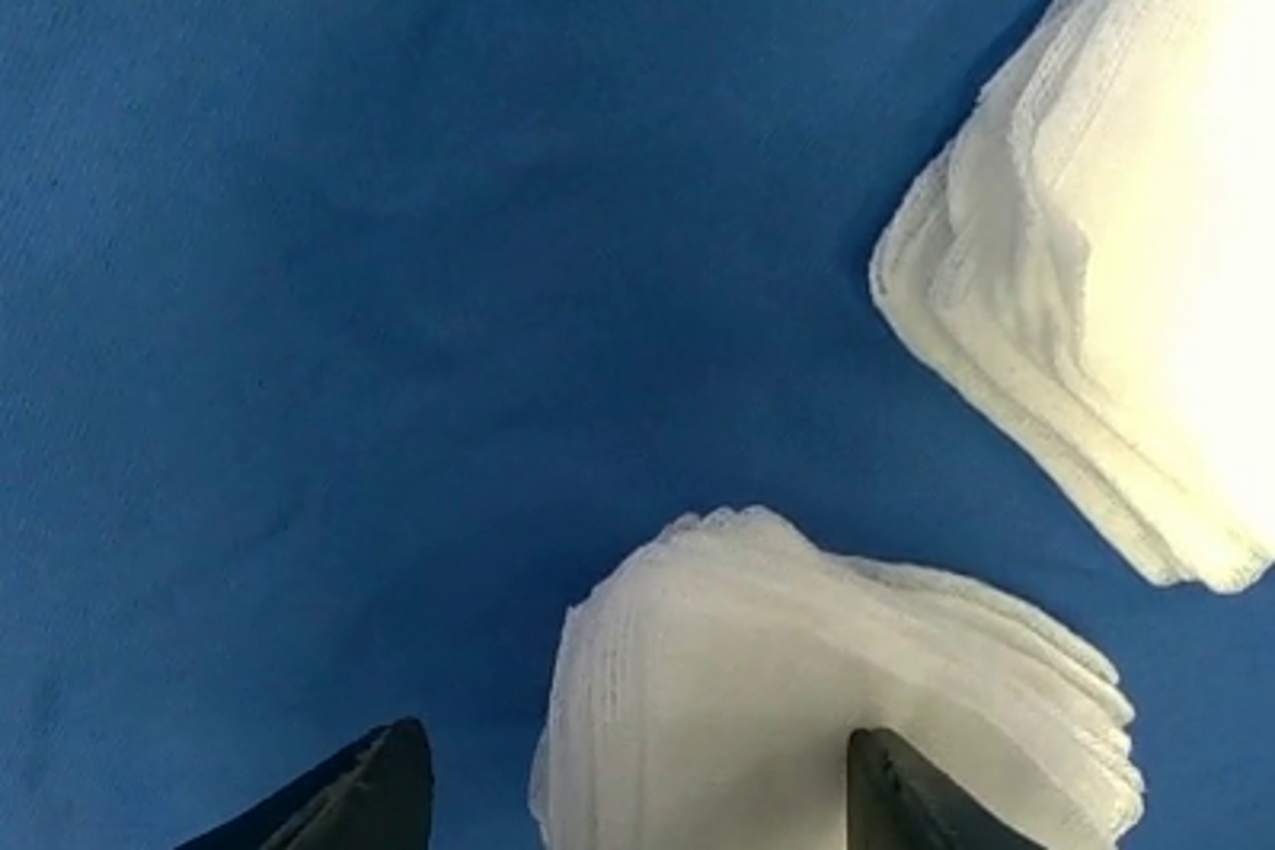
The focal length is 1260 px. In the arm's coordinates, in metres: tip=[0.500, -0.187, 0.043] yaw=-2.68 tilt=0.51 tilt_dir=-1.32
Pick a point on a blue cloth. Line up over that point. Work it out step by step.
Blue cloth: at (231, 257)
Where the gripper would land: (641, 753)
Error right in the picture ~ -0.044 m
Error up in the picture ~ 0.055 m
Picture right, in the arm's axes = (cos(yaw), sin(yaw)) = (cos(-2.68), sin(-2.68)) = (-0.895, -0.445)
Picture up, in the arm's axes = (-sin(yaw), cos(yaw)) = (0.445, -0.895)
Move = error right * picture right + error up * picture up = -0.044 * (-0.895, -0.445) + 0.055 * (0.445, -0.895) = (0.064, -0.030) m
New position = tip + move = (0.500, -0.187) + (0.064, -0.030) = (0.564, -0.217) m
Distance to move = sqrt(0.064**2 + (-0.030)**2) = 0.071 m
Already lined up (within 0.02 m)? 0.071 >= 0.02, so no
